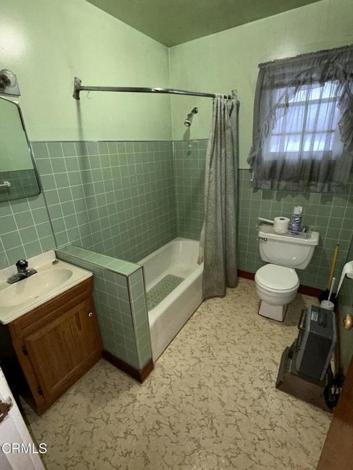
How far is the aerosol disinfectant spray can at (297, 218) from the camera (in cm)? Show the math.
Edges: (298, 206), (294, 234)
True size ≈ 25.8 cm
Size in the image = √((298 - 294)² + (234 - 206)²) = 28 px
Focal length ≈ 220 px
Depth = focal length · true size / size in the image = 220 · 25.8 / 28 = 202.7 cm
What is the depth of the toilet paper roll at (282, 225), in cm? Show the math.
Edges: (281, 216), (281, 233)
True size ≈ 15.9 cm
Size in the image = 233 - 216 = 17 px
Depth = focal length · true size / size in the image = 220 · 15.9 / 17 = 205.8 cm
